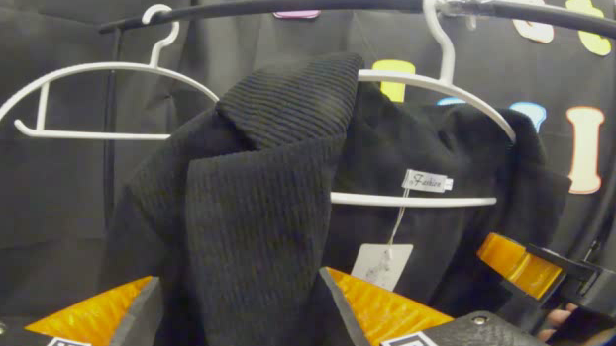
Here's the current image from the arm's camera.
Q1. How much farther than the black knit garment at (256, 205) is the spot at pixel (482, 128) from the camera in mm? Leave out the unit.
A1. 142

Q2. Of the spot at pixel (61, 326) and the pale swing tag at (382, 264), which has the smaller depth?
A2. spot at pixel (61, 326)

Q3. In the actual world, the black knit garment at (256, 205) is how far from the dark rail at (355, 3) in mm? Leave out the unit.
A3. 224

